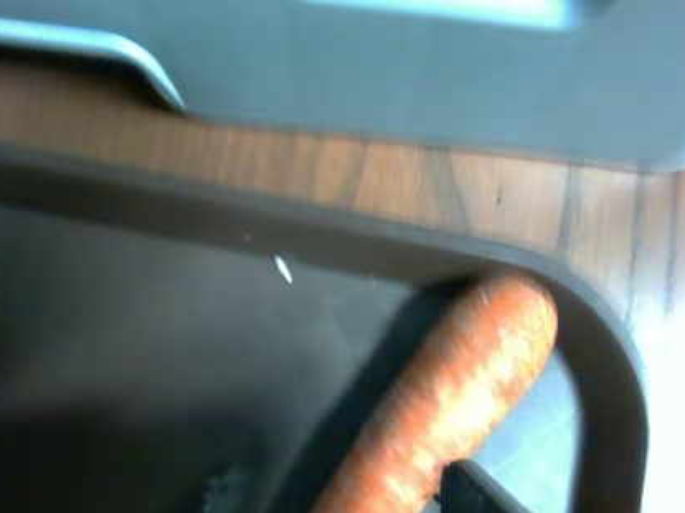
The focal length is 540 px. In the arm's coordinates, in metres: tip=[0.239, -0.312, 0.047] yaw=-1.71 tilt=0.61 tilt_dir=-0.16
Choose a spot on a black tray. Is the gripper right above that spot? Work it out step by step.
Black tray: at (276, 353)
Spot straight below the gripper: (329, 448)
Offset right in the picture ≈ -0.015 m
Offset up in the picture ≈ 0.025 m
Picture right, in the arm's axes = (cos(yaw), sin(yaw)) = (cos(-1.71), sin(-1.71)) = (-0.139, -0.990)
Picture up, in the arm's axes = (-sin(yaw), cos(yaw)) = (0.990, -0.139)
Move = offset right × picture right + offset up × picture up = -0.015 × (-0.139, -0.990) + 0.025 × (0.990, -0.139) = (0.027, 0.011) m
New position = tip + move = (0.239, -0.312) + (0.027, 0.011) = (0.266, -0.301) m
Distance to move = √(0.027² + 0.011²) = 0.029 m
Lined up (within 0.02 m)? 0.029 ≥ 0.02, so no
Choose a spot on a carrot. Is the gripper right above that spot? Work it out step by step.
Carrot: at (474, 368)
Spot straight below the gripper: (329, 448)
Offset right in the picture ≈ 0.033 m
Offset up in the picture ≈ 0.021 m
Picture right, in the arm's axes = (cos(yaw), sin(yaw)) = (cos(-1.71), sin(-1.71)) = (-0.139, -0.990)
Picture up, in the arm's axes = (-sin(yaw), cos(yaw)) = (0.990, -0.139)
Move = offset right × picture right + offset up × picture up = 0.033 × (-0.139, -0.990) + 0.021 × (0.990, -0.139) = (0.016, -0.036) m
New position = tip + move = (0.239, -0.312) + (0.016, -0.036) = (0.255, -0.348) m
Distance to move = √(0.016² + (-0.036)²) = 0.039 m
Lined up (within 0.02 m)? 0.039 ≥ 0.02, so no
